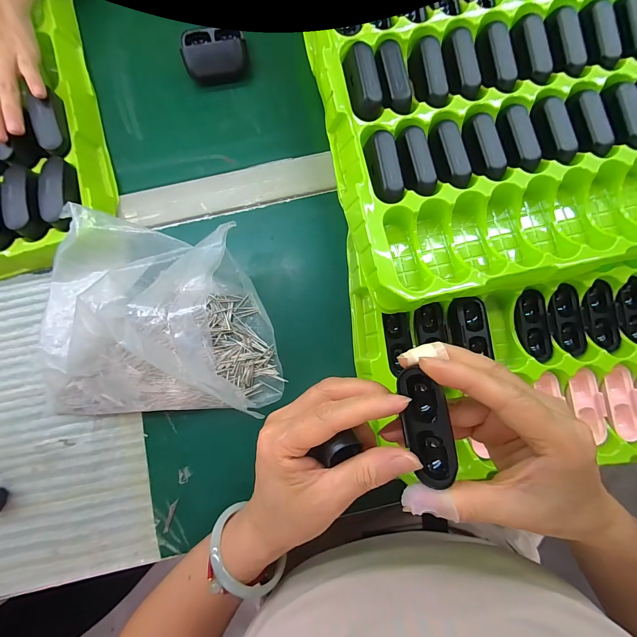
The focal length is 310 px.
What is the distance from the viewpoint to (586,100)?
0.266 meters

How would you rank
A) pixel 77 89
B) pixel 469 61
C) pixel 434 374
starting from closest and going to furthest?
pixel 434 374, pixel 469 61, pixel 77 89

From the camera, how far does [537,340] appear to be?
0.282 m

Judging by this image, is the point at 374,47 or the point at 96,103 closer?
the point at 374,47

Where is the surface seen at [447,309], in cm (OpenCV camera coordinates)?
(11.5, -0.8, 27.8)

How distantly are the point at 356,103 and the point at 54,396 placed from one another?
1.200ft

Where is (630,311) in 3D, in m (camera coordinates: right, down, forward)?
(0.282, -0.007, 0.283)

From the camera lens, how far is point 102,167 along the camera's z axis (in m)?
0.311

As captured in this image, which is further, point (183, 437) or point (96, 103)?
point (96, 103)

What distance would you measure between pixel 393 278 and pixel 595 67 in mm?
257

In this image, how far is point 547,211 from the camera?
27.5 cm

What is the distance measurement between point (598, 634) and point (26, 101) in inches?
22.37

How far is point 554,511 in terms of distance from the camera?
160 mm

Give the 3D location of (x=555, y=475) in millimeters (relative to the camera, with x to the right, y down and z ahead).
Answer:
(117, 78, 154)

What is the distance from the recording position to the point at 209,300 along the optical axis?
29.5 cm

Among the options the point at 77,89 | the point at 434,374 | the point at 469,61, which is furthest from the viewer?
the point at 77,89

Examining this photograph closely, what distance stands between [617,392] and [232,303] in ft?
1.159

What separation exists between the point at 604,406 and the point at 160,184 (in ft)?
1.498

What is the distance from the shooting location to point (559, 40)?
10.67 inches

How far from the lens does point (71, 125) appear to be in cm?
29.9

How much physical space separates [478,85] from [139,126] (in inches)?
12.89

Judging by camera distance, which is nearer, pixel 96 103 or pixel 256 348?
pixel 256 348

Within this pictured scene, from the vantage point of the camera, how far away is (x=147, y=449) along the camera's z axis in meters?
0.283
